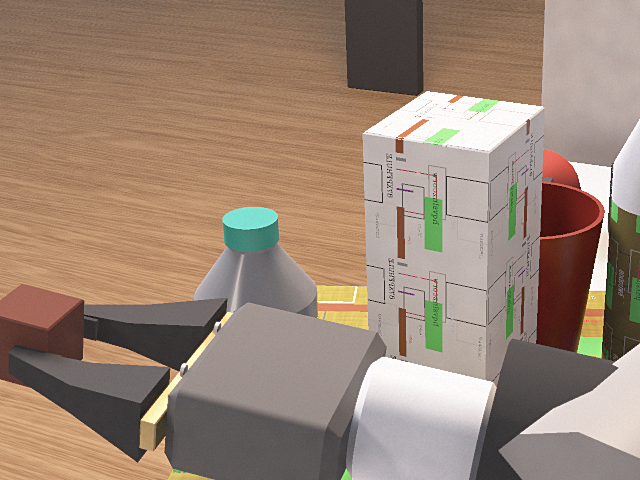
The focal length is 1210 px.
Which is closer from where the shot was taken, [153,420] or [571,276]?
[153,420]

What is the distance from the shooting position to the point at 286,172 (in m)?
3.44

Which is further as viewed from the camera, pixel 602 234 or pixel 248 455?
pixel 602 234

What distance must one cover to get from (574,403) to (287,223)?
2727mm

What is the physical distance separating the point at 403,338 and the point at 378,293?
2.9 cm

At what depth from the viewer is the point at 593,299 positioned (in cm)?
86.4

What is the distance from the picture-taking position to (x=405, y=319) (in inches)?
26.05

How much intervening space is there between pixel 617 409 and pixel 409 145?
268 mm

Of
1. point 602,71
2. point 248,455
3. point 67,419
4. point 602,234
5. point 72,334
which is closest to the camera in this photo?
point 248,455

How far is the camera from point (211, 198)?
3.28m

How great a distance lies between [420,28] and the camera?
3.94 metres

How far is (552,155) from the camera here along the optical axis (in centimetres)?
94.2

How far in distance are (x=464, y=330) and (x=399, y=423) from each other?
23.8 centimetres

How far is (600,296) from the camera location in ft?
2.85

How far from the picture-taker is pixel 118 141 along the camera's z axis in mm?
3733

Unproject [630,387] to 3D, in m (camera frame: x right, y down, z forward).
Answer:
(0.099, 0.047, 0.385)

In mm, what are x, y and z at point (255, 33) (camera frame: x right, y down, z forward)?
(-257, -824, 4823)

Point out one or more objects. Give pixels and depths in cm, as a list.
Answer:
- box (454,230): 62.3 cm
